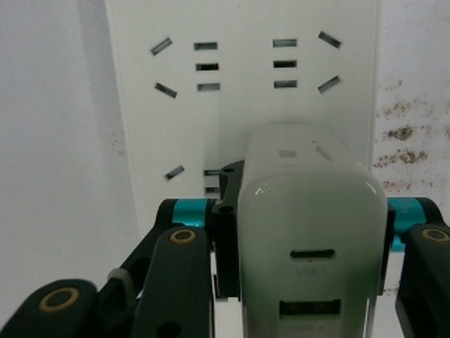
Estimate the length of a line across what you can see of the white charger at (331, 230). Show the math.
True span: about 2.9 cm
Opposite edges: (238, 230), (384, 230)
Apparent span = 384 - 238 = 146 px
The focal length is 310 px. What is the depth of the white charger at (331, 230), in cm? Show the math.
Distance from the camera = focal length * true span / apparent span = 310 * 2.9 / 146 = 6.2 cm
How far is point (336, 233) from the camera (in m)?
0.059
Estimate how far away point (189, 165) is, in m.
0.108
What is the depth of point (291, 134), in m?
0.077
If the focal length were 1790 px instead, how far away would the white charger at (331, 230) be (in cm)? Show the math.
Distance from the camera = focal length * true span / apparent span = 1790 * 2.9 / 146 = 35.6 cm
